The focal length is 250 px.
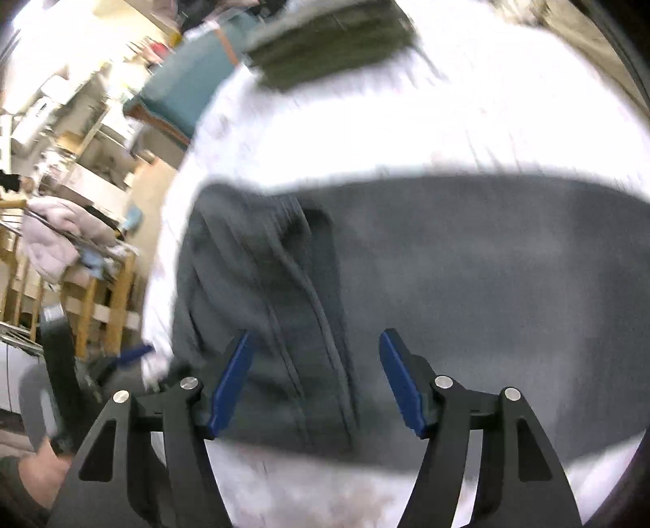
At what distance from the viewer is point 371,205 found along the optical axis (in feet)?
0.755

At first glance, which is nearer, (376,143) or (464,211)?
(464,211)

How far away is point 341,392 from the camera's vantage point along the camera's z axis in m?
0.187

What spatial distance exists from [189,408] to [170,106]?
1.936ft

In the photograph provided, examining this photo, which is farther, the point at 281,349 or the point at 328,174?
the point at 328,174

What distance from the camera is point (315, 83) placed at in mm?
380

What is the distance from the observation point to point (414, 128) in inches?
10.45

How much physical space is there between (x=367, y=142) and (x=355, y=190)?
0.332 feet

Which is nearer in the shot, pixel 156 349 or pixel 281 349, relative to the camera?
pixel 281 349

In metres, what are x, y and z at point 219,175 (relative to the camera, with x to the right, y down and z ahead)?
(-0.172, -0.171, 0.406)

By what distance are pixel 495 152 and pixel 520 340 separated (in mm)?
199

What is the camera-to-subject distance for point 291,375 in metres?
0.201

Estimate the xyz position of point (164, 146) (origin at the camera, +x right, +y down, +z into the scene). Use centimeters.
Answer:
(-56.0, -46.0, 72.9)

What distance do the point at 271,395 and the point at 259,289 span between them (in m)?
0.099

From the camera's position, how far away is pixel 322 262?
0.778 feet

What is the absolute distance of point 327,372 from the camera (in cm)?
19.4

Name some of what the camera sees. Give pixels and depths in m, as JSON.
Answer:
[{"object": "pants", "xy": [447, 293], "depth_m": 0.187}]

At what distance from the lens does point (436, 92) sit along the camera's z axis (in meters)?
0.263
